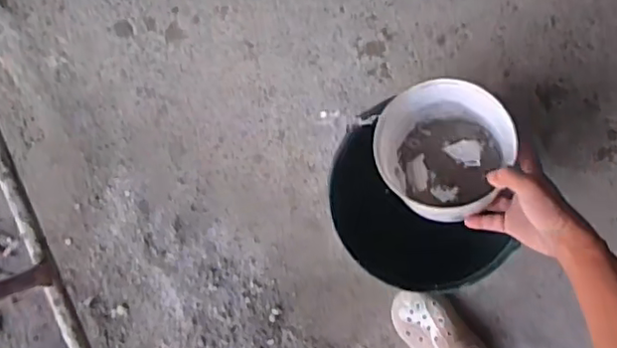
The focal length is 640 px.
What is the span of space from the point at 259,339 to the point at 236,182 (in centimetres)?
33.0

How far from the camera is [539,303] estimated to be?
126.7 centimetres

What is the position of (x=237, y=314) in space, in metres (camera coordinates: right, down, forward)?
(-0.145, 0.291, 1.350)

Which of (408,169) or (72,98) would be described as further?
(72,98)

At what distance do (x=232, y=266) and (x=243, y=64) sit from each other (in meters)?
0.42

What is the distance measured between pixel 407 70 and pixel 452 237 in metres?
0.42

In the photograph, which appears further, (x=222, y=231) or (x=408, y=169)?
(x=222, y=231)

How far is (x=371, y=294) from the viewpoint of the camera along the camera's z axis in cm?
130.8

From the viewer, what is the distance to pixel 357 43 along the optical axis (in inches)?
50.60

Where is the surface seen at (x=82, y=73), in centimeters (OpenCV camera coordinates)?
(-46.6, -20.9, 136.6)

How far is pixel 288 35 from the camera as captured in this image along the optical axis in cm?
130.1

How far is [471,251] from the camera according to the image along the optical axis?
3.220 ft

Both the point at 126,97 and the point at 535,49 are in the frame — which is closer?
the point at 535,49

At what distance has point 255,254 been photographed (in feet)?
4.43

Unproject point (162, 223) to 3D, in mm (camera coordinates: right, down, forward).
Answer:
(-304, 103, 1373)

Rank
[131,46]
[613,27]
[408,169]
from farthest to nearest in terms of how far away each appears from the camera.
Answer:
[131,46], [613,27], [408,169]

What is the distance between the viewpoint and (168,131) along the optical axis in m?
1.36

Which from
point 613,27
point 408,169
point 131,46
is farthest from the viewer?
point 131,46

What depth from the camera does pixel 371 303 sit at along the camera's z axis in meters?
1.31

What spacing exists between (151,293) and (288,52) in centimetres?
57.3

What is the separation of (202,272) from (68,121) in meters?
0.42

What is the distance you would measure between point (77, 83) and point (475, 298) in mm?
935

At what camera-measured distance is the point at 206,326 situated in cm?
134.2
